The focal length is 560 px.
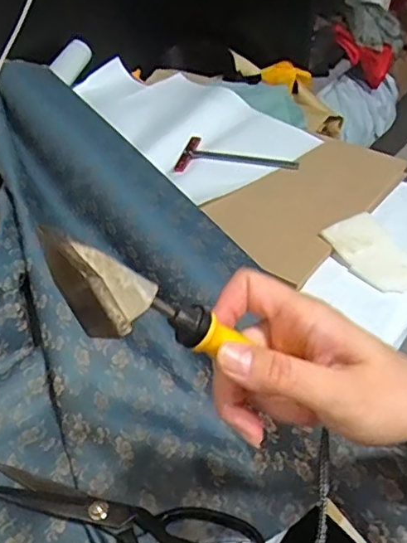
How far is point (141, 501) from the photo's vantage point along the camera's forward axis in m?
0.465

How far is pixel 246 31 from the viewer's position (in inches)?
49.12

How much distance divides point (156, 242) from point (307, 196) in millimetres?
227

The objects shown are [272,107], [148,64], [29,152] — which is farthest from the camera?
[148,64]

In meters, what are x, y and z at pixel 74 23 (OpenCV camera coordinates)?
(-0.341, -0.649, 1.478)

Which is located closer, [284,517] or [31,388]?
[284,517]

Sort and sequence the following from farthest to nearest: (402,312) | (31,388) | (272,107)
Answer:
(272,107), (402,312), (31,388)

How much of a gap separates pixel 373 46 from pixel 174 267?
113.5 centimetres

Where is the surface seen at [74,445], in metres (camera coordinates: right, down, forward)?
(-0.117, 0.157, 0.490)

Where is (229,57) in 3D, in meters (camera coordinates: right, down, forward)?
(0.056, -0.476, 1.275)

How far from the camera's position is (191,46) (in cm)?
134.0

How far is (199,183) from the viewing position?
787mm

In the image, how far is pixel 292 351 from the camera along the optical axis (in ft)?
0.935

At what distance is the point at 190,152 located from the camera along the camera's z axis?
2.677ft

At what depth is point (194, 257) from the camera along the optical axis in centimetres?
57.7

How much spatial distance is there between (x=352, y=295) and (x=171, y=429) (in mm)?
277

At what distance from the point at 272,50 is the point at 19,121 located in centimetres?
66.3

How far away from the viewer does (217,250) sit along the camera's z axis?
596 millimetres

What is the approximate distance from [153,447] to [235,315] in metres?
0.246

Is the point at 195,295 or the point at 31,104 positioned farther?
the point at 31,104

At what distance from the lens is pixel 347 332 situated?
275mm

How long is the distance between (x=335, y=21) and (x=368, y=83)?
0.229m

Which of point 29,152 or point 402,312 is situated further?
point 29,152
